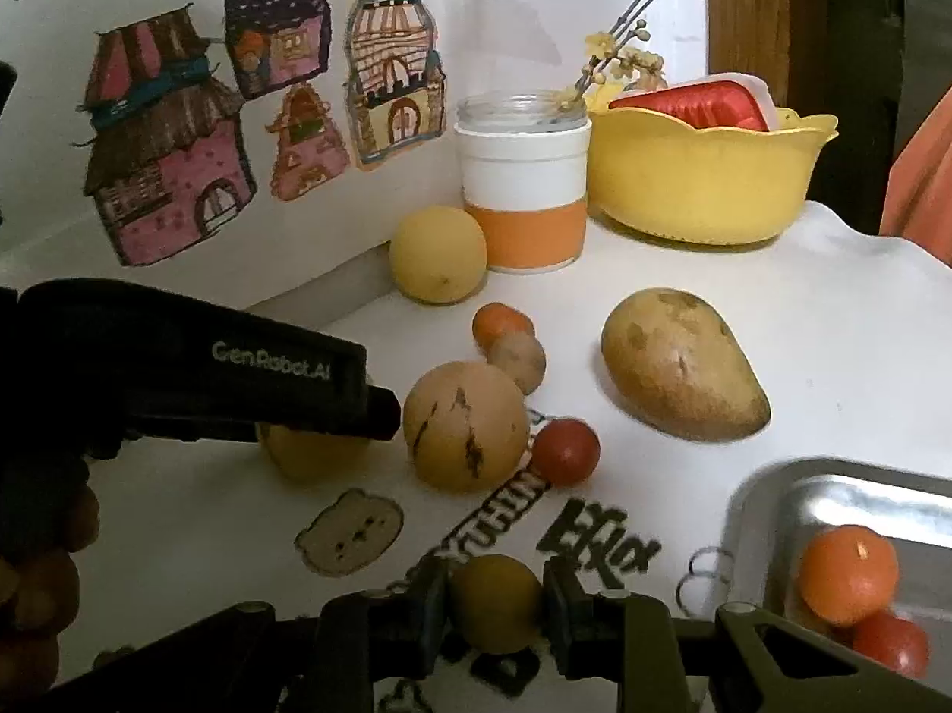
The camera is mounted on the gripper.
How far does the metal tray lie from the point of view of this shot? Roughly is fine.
about 16 cm
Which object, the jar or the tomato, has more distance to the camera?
the jar
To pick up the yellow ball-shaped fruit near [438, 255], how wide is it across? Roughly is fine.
about 5 cm
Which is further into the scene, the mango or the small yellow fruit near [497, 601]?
the mango
